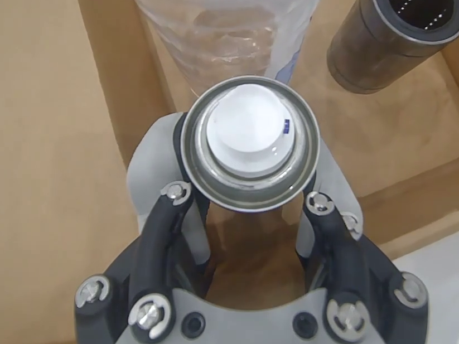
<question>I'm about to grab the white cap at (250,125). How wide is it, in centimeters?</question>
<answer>Approx. 2.8 cm.</answer>
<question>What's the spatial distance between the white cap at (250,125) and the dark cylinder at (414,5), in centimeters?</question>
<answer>Approx. 11.7 cm.</answer>
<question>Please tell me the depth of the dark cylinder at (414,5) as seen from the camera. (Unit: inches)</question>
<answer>Approx. 5.3 in.</answer>
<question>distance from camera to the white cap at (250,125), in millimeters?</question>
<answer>Approx. 85 mm.</answer>
